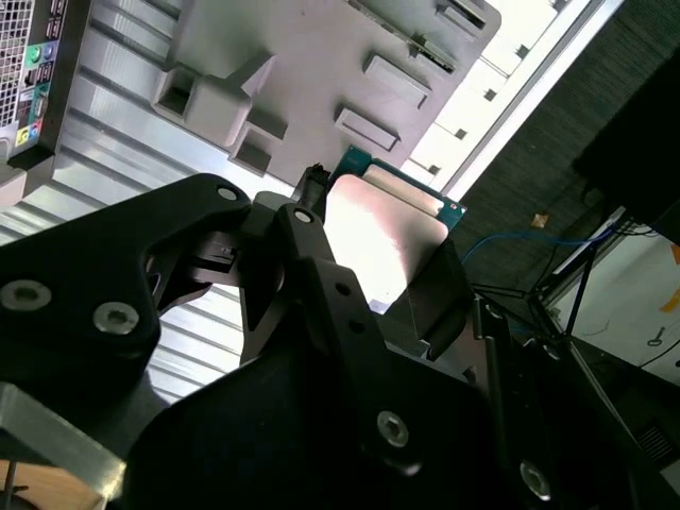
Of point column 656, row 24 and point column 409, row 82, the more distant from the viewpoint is point column 656, row 24.
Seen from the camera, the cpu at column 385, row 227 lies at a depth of 0.147 meters.
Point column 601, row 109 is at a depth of 1.176 meters.
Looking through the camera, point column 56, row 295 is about 0.062 meters away.
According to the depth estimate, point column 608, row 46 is 1.086 meters from the camera.
